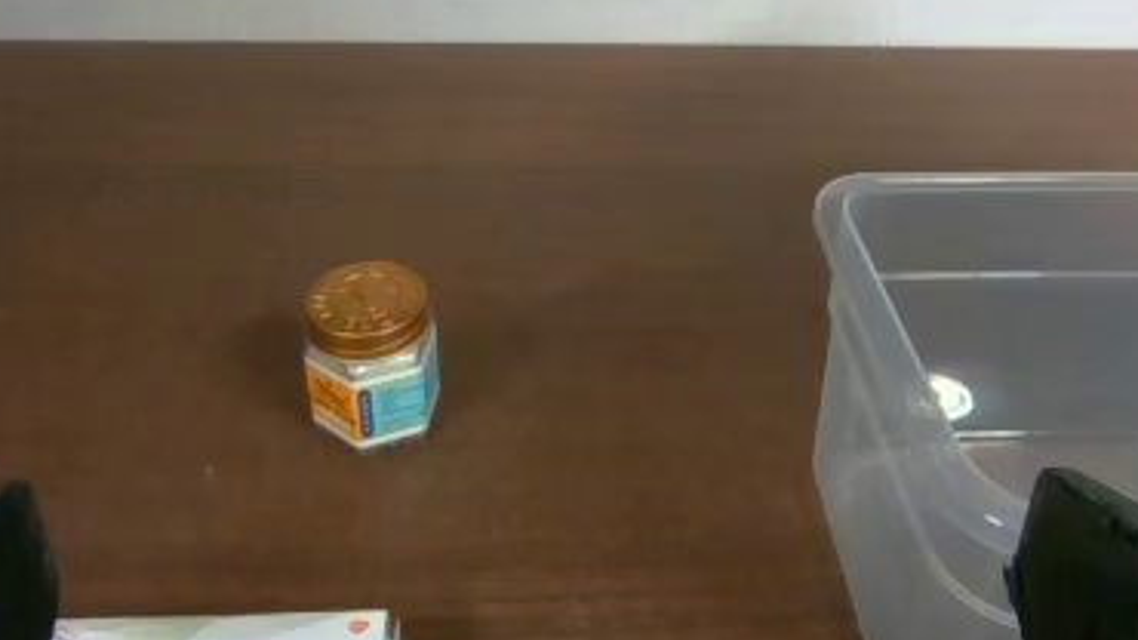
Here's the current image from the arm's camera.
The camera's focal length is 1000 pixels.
how long is the small gold-lidded jar
Give it in cm. -> 6.1 cm end to end.
Tell me the width of the small gold-lidded jar in the real world. Give it in cm. -> It measures about 4.3 cm.
I want to know how far the small gold-lidded jar is from the camera. Give it in cm. -> Roughly 31.9 cm from the viewpoint.
